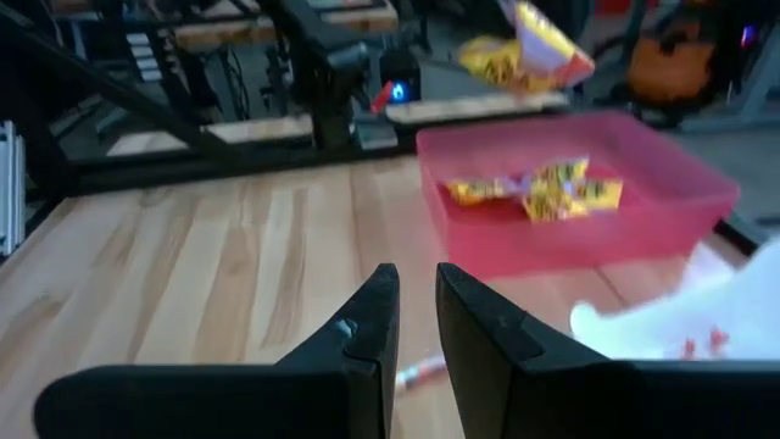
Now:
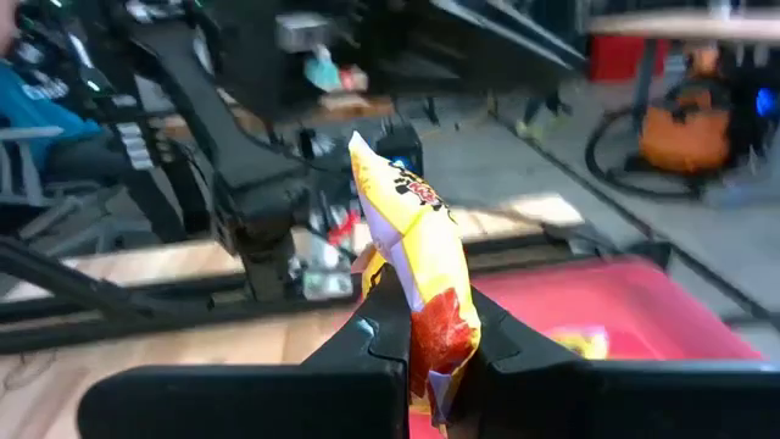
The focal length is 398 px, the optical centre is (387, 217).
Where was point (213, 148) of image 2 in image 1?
[299, 22]
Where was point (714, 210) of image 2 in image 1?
[691, 138]
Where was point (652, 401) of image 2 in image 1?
on the gripper
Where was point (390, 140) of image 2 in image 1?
[391, 61]
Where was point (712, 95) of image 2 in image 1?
[701, 26]
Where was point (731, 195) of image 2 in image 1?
[708, 125]
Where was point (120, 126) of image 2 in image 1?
[129, 36]
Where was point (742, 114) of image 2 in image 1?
[725, 48]
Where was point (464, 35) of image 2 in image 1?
moved
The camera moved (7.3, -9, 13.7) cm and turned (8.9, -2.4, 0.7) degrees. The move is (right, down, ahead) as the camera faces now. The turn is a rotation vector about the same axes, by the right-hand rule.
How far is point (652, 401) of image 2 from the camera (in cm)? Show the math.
In image 1: it moves with the camera, so can't triangulate
Estimated depth ≈ 3.6 cm
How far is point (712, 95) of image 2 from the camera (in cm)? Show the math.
In image 1: (701, 26)
Lens distortion: small
Corrected for the turn = (701, 26) rotated by (-8.9, 2.4, -0.7) degrees = (707, 89)
Shift in y = 89 - 95 = -6 px, too small to triangulate
Estimated depth ≈ 222.0 cm
